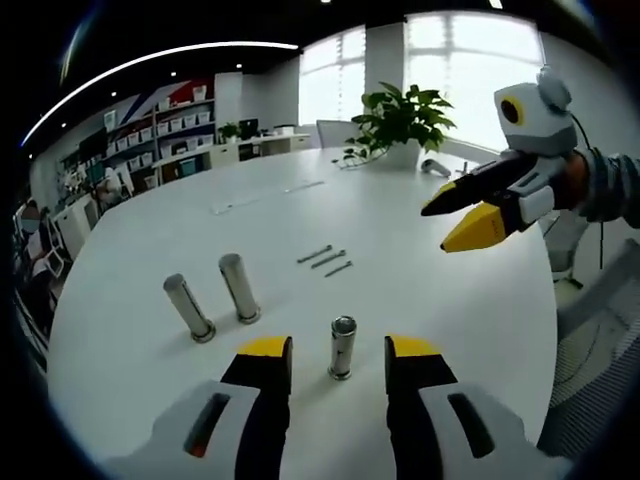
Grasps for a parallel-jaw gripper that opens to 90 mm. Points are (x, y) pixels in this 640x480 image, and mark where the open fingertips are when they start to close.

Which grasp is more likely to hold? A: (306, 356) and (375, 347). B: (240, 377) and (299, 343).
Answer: A

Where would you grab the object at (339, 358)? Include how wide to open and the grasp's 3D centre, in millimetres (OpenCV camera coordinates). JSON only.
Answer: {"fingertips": [[314, 348], [368, 353]], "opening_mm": 35, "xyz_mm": [5, 68, 123]}

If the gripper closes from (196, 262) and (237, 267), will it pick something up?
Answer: No

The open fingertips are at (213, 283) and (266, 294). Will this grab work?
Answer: Yes

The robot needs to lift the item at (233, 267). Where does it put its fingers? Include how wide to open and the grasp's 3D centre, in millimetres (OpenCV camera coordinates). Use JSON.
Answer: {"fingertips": [[217, 296], [261, 281]], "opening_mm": 42, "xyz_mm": [-80, 37, 165]}

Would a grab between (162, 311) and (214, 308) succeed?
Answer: Yes

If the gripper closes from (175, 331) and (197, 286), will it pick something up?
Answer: Yes

